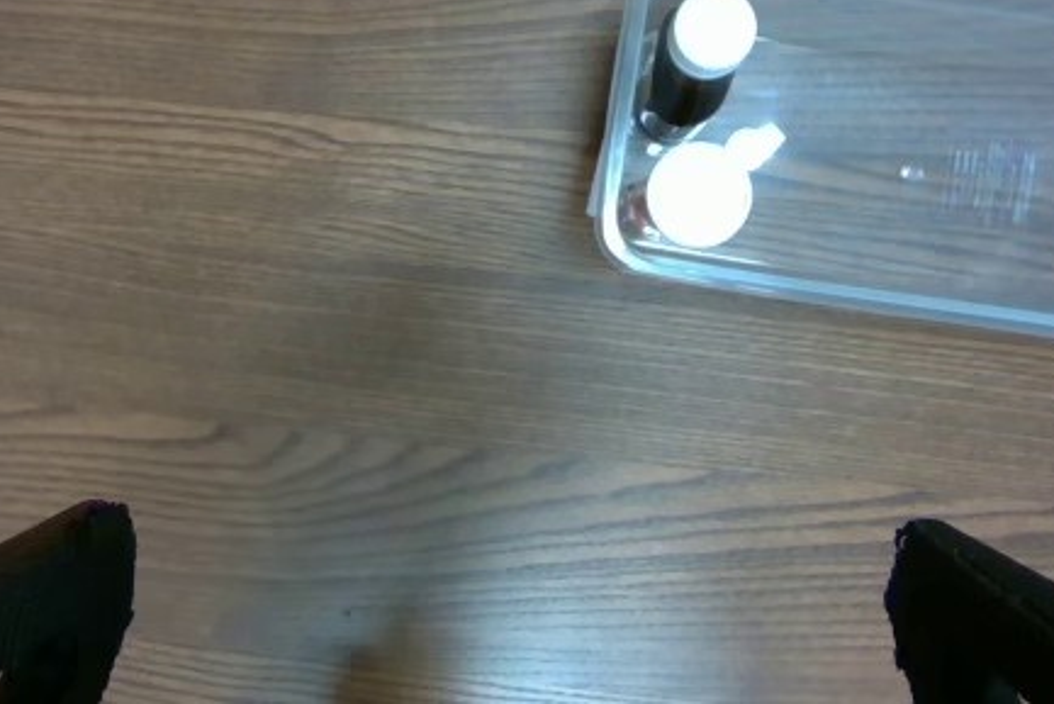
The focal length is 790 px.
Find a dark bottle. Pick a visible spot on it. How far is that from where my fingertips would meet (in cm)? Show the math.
Where the fingertips would meet: at (500, 547), depth ≈ 9.5 cm
Dark bottle: at (709, 25), depth ≈ 28.4 cm
Ahead = object depth - fingertip depth = 28.4 - 9.5 = 18.9 cm
Right of the fingertips ≈ 7.3 cm
Down from the fingertips ≈ -12.0 cm
Distance = √(ahead² + right² + down²) = √(18.9² + 7.3² + (-12.0)²) = 23.5 cm
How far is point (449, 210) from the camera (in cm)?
40.3
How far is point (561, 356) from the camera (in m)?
0.404
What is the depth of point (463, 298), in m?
0.404
